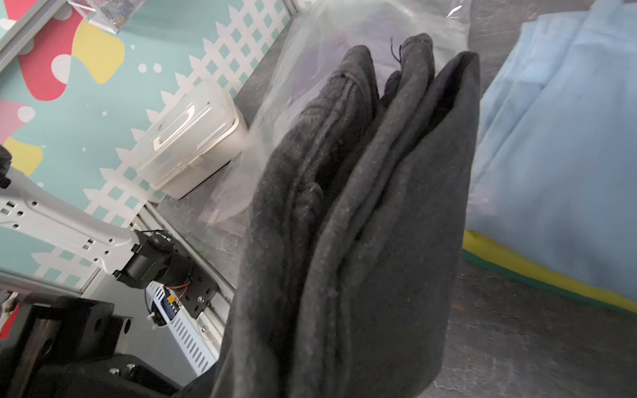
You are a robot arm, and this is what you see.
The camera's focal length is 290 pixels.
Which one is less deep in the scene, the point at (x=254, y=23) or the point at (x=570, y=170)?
the point at (x=570, y=170)
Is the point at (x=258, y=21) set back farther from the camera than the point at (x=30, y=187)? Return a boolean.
true
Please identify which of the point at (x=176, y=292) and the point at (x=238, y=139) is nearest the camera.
the point at (x=176, y=292)
